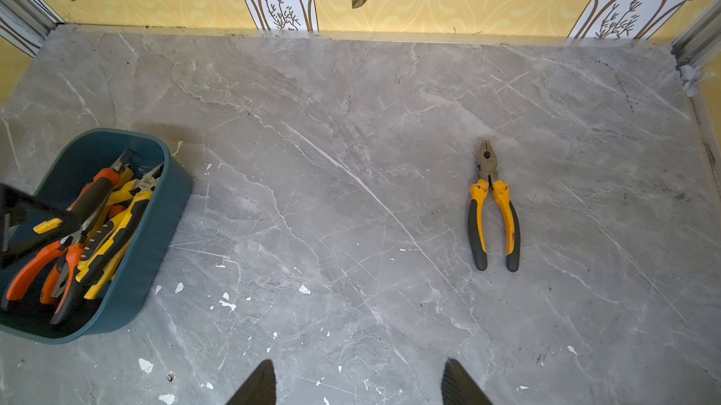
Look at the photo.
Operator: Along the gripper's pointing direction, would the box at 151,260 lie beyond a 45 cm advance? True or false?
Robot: False.
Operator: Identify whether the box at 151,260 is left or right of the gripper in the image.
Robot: The box at 151,260? left.
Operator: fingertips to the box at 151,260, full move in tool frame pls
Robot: Go 26.1 cm left, 11.6 cm down and 22.9 cm forward.
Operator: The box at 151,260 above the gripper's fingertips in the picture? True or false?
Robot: True.
